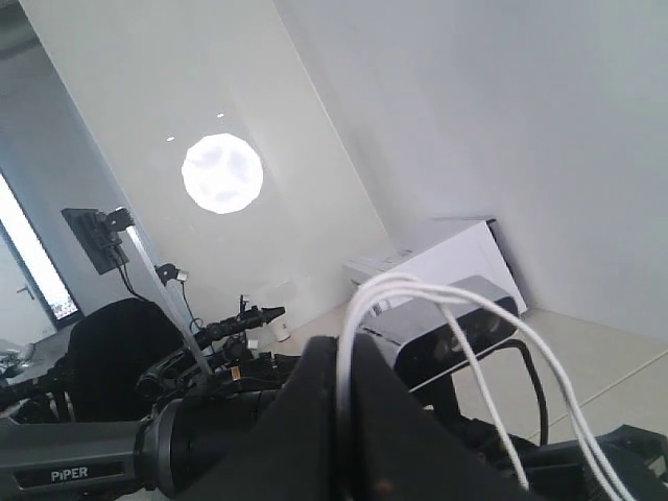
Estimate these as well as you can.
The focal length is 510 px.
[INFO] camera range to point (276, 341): 220.2cm
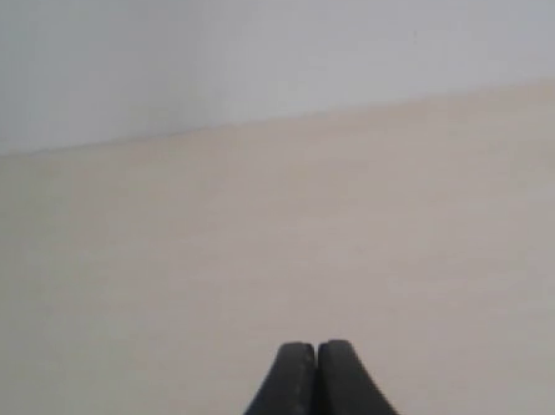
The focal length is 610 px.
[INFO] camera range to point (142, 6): 60.8cm
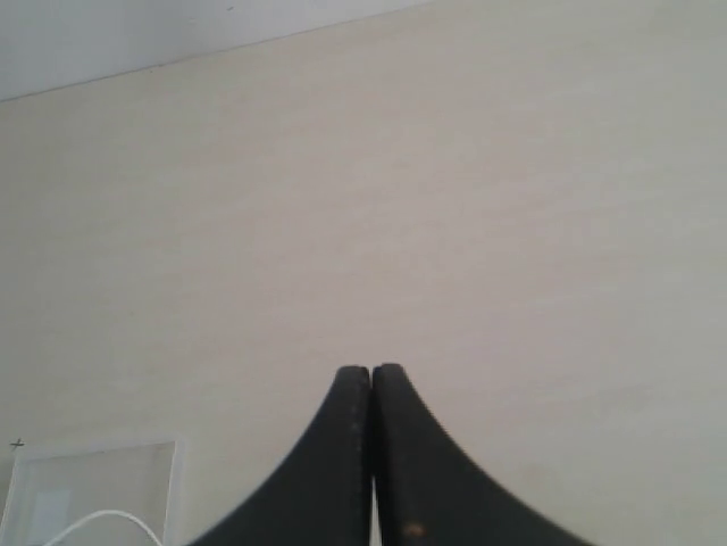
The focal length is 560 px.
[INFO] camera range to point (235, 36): 61.2cm
